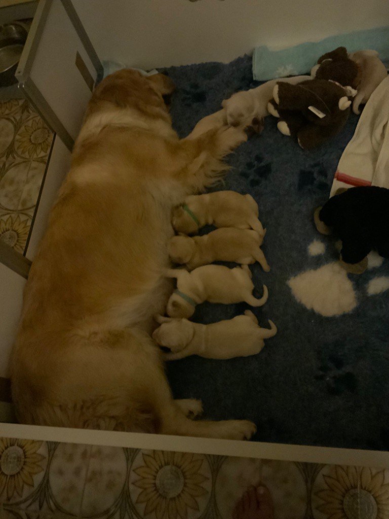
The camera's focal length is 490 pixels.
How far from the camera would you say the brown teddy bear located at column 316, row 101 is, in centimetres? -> roughly 118.0cm
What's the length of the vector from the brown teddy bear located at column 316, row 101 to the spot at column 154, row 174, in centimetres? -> roughly 42.9cm
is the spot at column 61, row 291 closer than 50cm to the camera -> no
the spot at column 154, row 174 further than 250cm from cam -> no
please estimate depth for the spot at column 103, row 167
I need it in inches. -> roughly 44.0in
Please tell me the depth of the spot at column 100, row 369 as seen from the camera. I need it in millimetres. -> roughly 971mm
